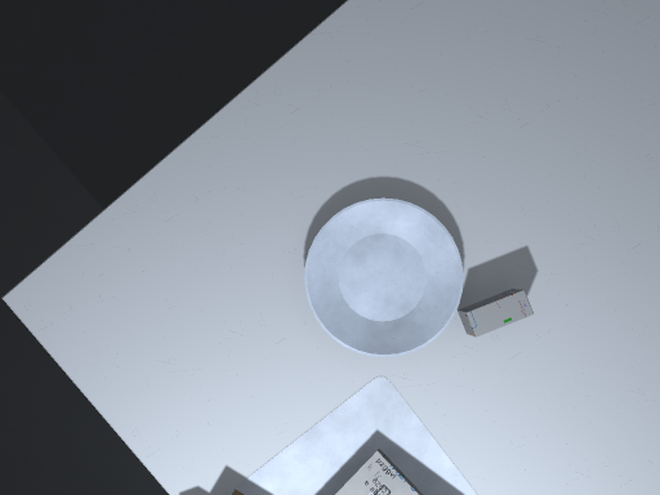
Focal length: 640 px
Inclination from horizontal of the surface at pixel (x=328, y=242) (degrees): 32
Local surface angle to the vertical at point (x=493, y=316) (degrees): 90
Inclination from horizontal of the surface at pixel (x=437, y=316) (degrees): 32
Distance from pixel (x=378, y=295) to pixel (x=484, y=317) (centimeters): 12.4
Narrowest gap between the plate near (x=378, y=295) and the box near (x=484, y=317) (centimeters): 0.6
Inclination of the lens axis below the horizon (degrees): 87
